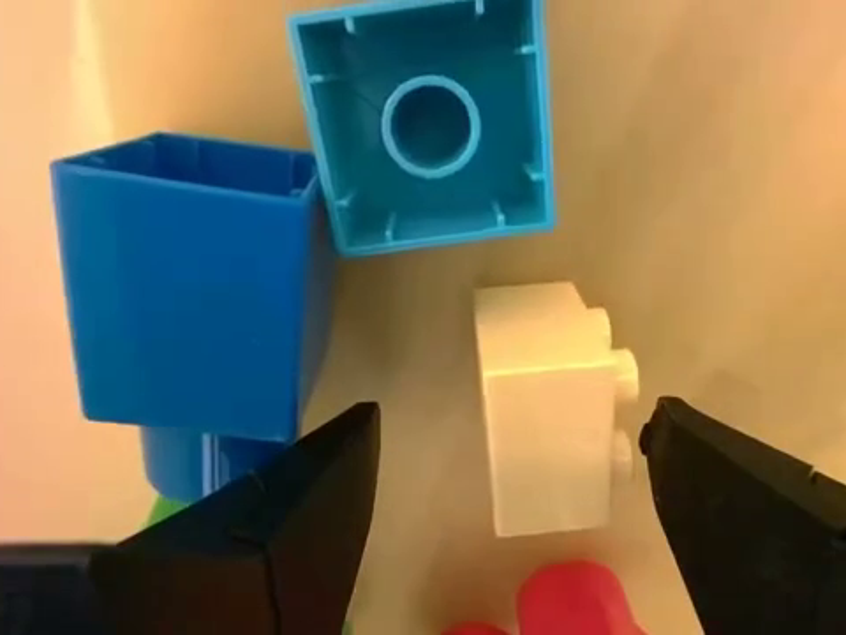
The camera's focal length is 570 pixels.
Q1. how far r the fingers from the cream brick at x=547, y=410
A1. roughly 0.9 in

